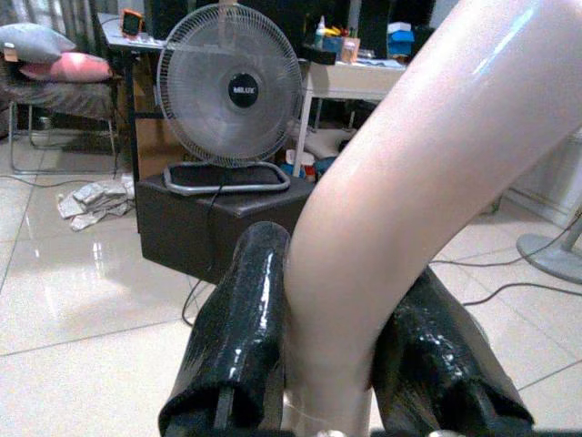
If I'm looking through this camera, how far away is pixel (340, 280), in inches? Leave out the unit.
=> 2.4
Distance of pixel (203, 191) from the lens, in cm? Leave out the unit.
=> 107.5
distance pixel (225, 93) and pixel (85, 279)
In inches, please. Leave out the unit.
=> 27.9
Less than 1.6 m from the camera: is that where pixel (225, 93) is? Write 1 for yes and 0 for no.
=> 1
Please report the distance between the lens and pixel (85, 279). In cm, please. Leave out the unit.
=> 113.5
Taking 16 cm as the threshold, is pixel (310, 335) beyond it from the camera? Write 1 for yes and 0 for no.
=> 0
